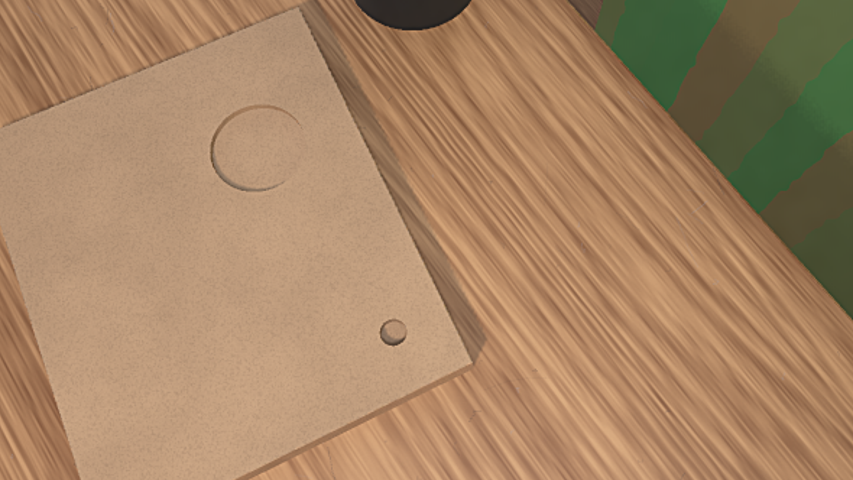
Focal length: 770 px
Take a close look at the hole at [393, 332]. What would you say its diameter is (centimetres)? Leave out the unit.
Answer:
1.2
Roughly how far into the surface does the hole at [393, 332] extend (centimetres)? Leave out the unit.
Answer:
0.6
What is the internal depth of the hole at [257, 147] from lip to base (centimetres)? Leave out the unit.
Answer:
0.4
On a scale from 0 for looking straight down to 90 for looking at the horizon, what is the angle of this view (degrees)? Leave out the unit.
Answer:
17
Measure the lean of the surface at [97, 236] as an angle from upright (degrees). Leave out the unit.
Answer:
90
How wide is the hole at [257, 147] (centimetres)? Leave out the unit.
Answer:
4.4
